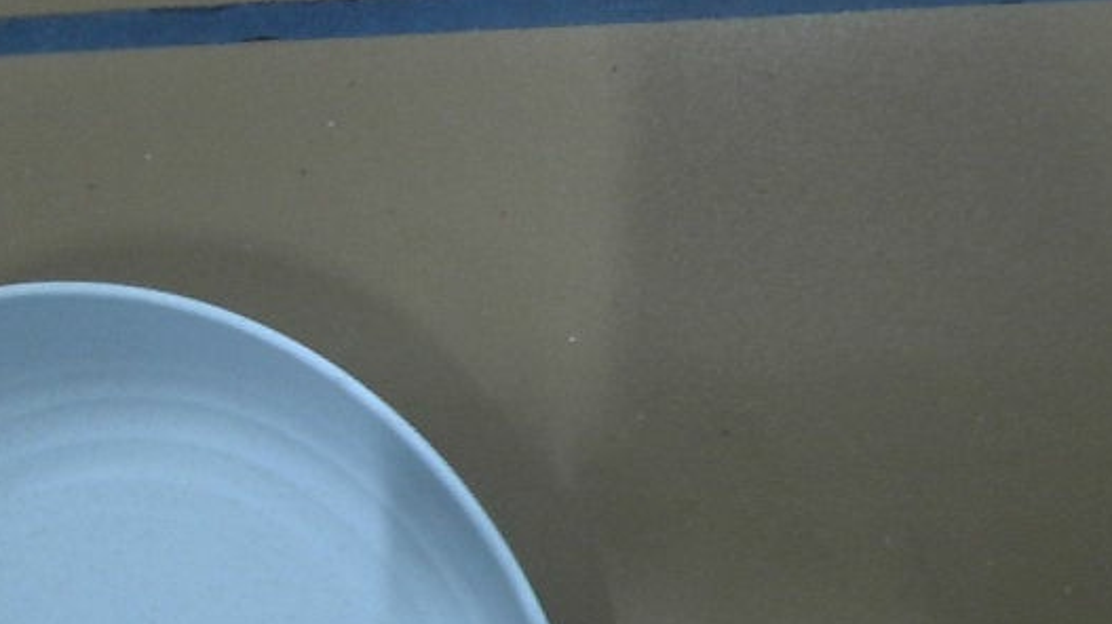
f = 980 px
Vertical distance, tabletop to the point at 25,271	0.0 inches
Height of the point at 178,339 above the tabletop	0.9 inches
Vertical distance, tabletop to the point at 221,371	0.7 inches
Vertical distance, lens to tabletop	8.1 inches
